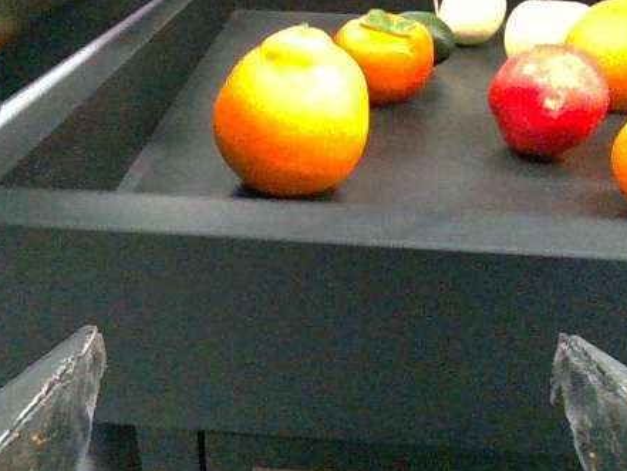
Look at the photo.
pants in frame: No
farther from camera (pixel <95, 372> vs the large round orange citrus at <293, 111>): The large round orange citrus at <293, 111>
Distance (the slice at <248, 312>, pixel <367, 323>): Not in view
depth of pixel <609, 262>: 176 millimetres
